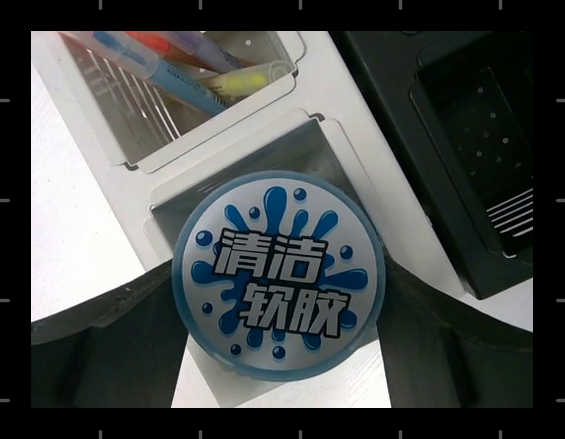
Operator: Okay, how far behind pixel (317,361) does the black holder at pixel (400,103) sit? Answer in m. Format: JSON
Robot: {"value_m": 0.026}
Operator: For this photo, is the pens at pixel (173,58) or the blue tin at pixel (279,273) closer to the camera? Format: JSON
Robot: {"value": "blue tin"}
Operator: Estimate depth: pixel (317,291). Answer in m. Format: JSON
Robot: {"value_m": 0.109}
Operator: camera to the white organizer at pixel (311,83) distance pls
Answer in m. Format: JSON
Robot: {"value_m": 0.139}
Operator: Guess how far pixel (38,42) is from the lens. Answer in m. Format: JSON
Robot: {"value_m": 0.151}
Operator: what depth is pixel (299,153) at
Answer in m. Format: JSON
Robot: {"value_m": 0.153}
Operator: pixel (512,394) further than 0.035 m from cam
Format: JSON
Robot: {"value": true}
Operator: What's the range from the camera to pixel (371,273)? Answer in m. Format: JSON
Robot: {"value_m": 0.109}
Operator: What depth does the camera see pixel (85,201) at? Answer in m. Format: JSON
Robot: {"value_m": 0.294}
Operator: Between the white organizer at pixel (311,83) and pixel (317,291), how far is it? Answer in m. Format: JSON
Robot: {"value_m": 0.075}
